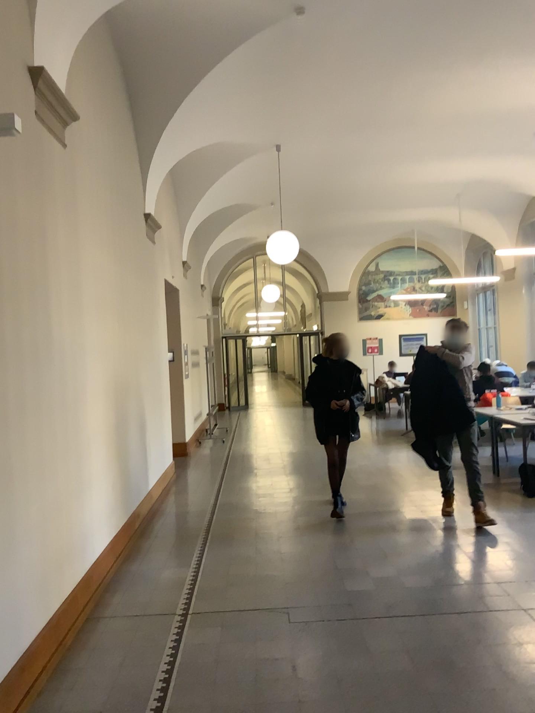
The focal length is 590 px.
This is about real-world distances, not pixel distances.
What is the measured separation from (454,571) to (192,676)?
6.73 ft

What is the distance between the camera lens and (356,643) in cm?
319

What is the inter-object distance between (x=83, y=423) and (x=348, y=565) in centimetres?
215

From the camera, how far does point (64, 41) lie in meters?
3.59

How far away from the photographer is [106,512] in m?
4.52

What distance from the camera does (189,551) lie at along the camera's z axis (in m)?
4.78

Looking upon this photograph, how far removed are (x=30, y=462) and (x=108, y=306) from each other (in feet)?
6.66

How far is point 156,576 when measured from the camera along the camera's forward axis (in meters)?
4.27

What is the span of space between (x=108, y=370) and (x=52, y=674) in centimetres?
226

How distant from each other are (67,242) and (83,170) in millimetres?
837

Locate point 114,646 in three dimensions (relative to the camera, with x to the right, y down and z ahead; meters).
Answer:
(-0.84, 1.65, 3.28)

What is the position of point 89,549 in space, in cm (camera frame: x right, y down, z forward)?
(-119, 135, 399)

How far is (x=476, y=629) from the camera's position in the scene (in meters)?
3.30

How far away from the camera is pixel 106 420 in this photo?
4.58m

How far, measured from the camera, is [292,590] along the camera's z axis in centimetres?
394

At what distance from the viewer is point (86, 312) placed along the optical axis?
4.12 metres

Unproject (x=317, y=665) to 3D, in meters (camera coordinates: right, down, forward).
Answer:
(0.26, 1.60, 2.99)
